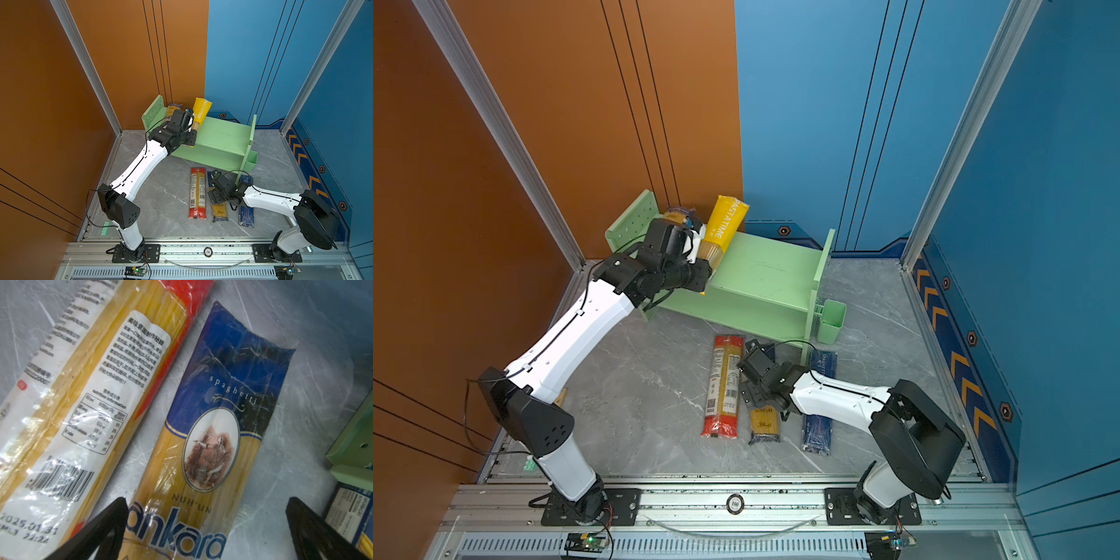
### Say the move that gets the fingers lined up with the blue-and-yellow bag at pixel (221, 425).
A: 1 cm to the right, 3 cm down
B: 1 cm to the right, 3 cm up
B: 1 cm to the right, 3 cm up

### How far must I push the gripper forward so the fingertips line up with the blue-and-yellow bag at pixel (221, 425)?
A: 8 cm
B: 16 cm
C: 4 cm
C: 4 cm

